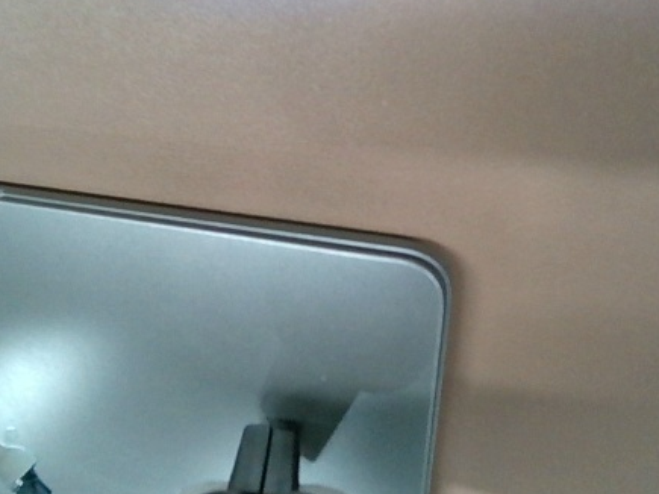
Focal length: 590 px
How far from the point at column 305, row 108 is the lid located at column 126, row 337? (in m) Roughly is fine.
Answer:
0.09 m
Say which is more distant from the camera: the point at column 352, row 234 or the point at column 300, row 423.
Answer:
The point at column 300, row 423
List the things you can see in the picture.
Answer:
Flat grey laptop-like object, tan surface, dark gripper fingers, small white and dark blue item
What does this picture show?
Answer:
A flat, shiny grey object that looks like a closed laptop lies on a tan surface, with dark gripper fingers above it and part of a small white and dark blue item at the lower left.
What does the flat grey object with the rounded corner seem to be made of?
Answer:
Metal, or metal-look plastic
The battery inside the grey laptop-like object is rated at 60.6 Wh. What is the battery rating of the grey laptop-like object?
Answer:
60.6 Wh
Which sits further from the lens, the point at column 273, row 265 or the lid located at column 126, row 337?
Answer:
The lid located at column 126, row 337
